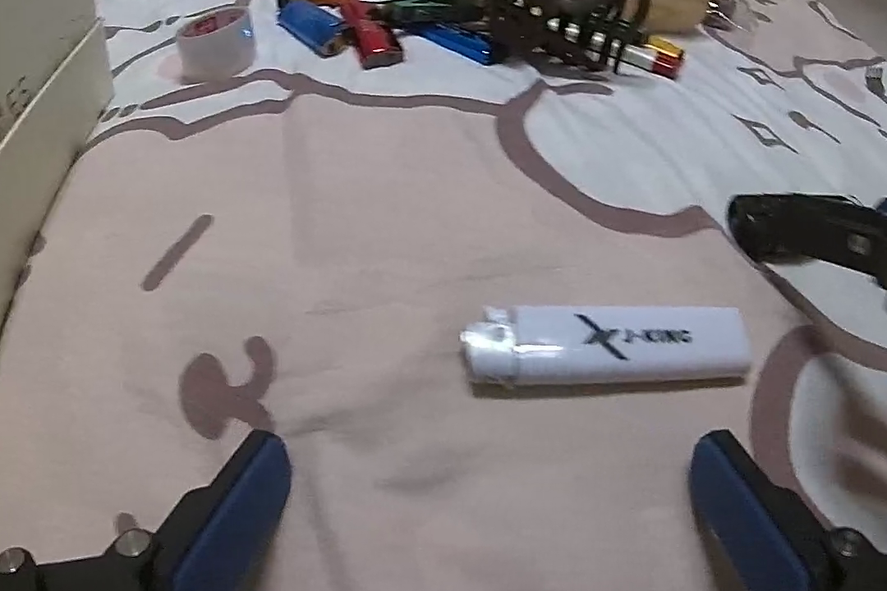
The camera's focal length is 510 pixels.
Turned upside down by a half turn, would the image show the tape roll in its left half?
Answer:
No.
Going straight to the white lighter from the tape roll, does the wrist move toward the image's right or left side?
Answer:
Right.
